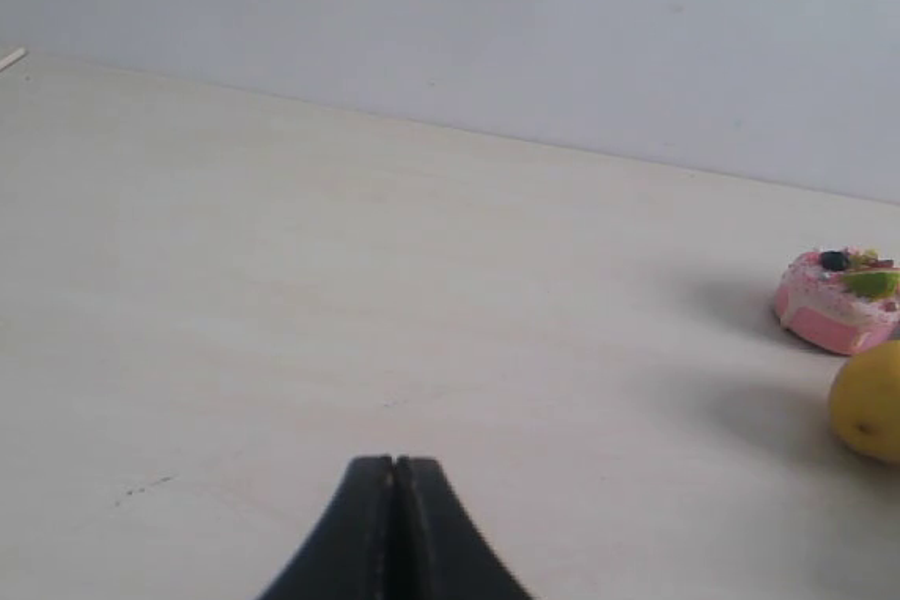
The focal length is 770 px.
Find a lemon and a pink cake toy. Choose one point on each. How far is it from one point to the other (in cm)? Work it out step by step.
Lemon: pixel (869, 405), depth ≈ 35.7 cm
Pink cake toy: pixel (836, 300), depth ≈ 43.3 cm
Difference in the image plane ≈ 5.6 cm
Depth difference = 43.3 − 35.7 = 7.6 cm
Total distance = √(difference in the image plane² + depth difference²) = √(5.6² + 7.6²) = 9.4 cm
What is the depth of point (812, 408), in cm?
40.8
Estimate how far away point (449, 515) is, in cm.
9.7
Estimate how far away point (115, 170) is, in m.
0.53
